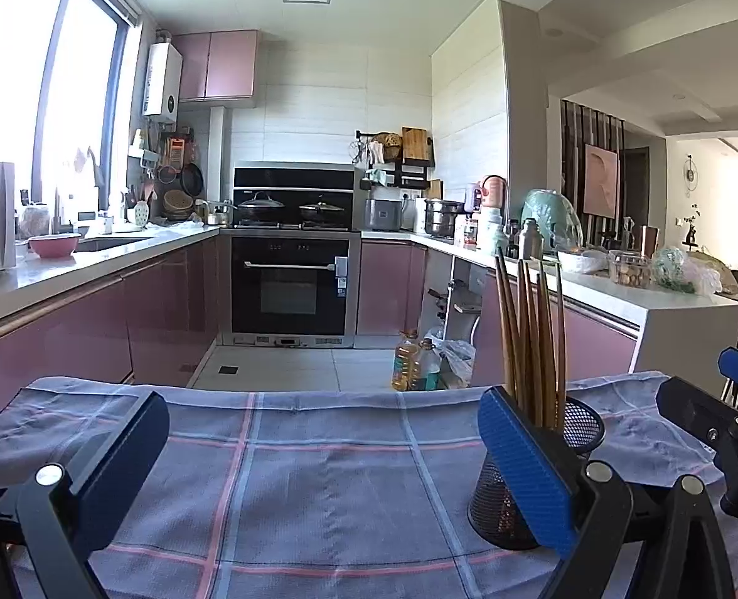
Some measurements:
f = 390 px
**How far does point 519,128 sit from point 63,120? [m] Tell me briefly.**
The distance of point 63,120 from point 519,128 is about 2.31 m.

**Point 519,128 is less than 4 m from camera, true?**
yes

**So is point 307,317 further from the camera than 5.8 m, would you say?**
no

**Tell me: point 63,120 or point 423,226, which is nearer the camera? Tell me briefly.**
Of point 423,226 and point 63,120, the one nearer the lens is point 63,120.

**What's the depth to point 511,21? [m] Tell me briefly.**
From where the picture was taken, point 511,21 is about 1.60 m away.

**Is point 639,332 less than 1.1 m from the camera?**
yes

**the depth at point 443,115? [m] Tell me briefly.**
The range from the camera to point 443,115 is 2.61 m.

